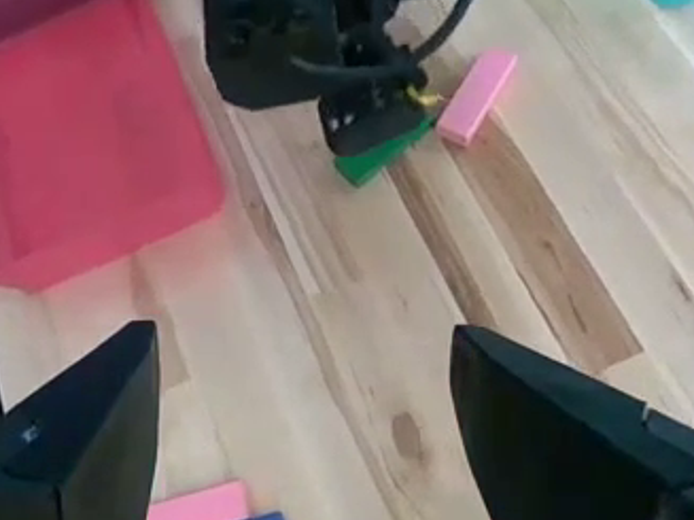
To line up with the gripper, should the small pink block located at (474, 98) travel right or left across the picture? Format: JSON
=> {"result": "left"}
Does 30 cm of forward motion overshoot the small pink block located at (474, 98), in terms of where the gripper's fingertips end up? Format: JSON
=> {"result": false}
